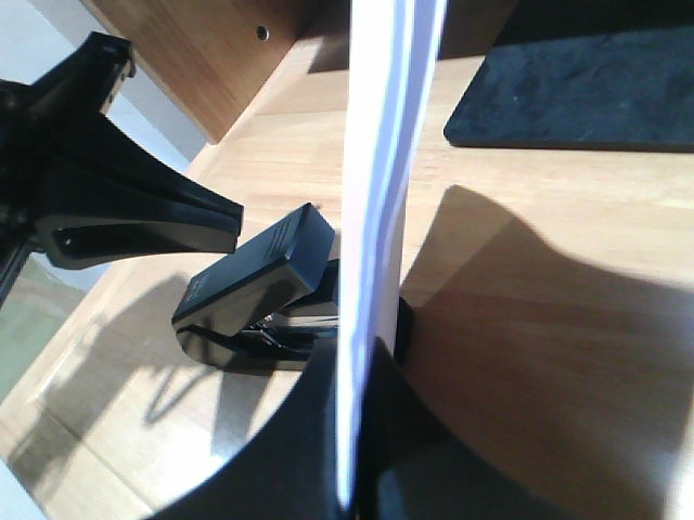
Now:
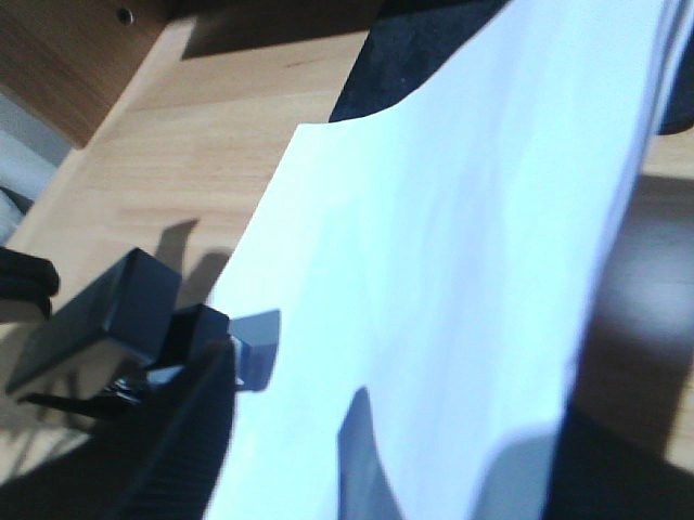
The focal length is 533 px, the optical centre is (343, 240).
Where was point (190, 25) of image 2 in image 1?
[317, 44]
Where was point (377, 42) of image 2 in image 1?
[493, 66]
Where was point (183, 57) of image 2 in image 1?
[309, 71]
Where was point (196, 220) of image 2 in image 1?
[319, 206]
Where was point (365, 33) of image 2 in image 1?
[481, 58]
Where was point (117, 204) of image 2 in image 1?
[247, 190]
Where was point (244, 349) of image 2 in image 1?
hidden
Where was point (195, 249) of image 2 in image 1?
hidden
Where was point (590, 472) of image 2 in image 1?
on the gripper
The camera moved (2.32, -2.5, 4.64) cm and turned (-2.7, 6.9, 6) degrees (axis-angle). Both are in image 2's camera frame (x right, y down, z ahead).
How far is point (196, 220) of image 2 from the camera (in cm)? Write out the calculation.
In image 1: (319, 206)
Lens distortion: small
Corrected for the turn = (319, 206) rotated by (2.7, -6.9, -6) degrees = (249, 186)
Parallax in x = 249 - 196 = 53 px
Pixels from centre = 249 - 343 = -94 px
Depth = (focal length × move right - pixels from centre × move ahead) / parallax = (533 × 2.32 - (-94) × 4.64) / 53 = (1236.56 - (-436.16)) / 53 = 1672.72 / 53 = 31.6 cm
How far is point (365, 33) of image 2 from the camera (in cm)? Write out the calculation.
In image 1: (481, 58)
Lens distortion: small
Corrected for the turn = (481, 58) rotated by (2.7, -6.9, -6) degrees = (395, 24)
Parallax in x = 395 - 365 = 30 px
Pixels from centre = 395 - 343 = 52 px
Depth = (focal length × move right - pixels from centre × move ahead) / parallax = (533 × 2.32 - 52 × 4.64) / 30 = (1236.56 - 241.28) / 30 = 995.28 / 30 = 33.2 cm
